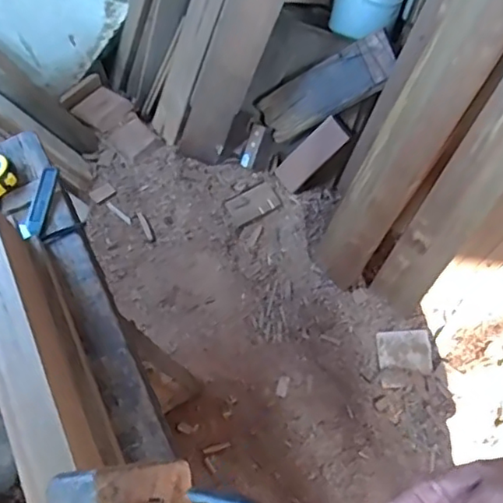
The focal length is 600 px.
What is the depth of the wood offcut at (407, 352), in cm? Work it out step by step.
Edge pixels: (376, 352), (431, 352)
True size ≈ 13.4 cm
Size in the image = 431 − 376 = 55 px
Distance from the camera = focal length × true size ÷ size in the image = 600 × 13.4 ÷ 55 = 146.2 cm
